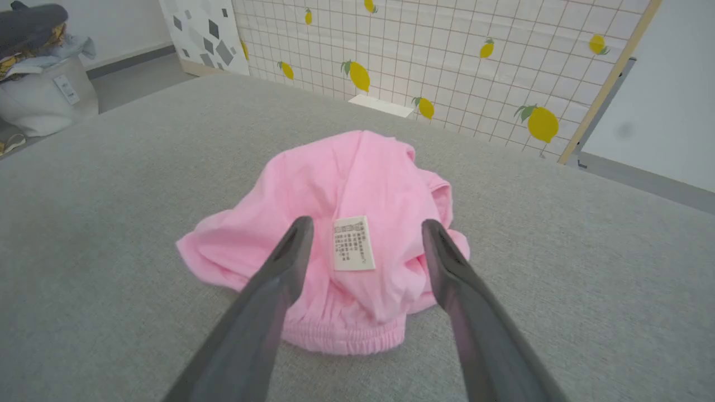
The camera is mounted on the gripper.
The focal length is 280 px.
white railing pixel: No white railing visible
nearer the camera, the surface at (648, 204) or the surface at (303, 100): The surface at (648, 204)
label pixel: (353, 243)
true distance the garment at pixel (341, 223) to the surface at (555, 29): 30.7 inches
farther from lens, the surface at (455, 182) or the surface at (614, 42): The surface at (614, 42)
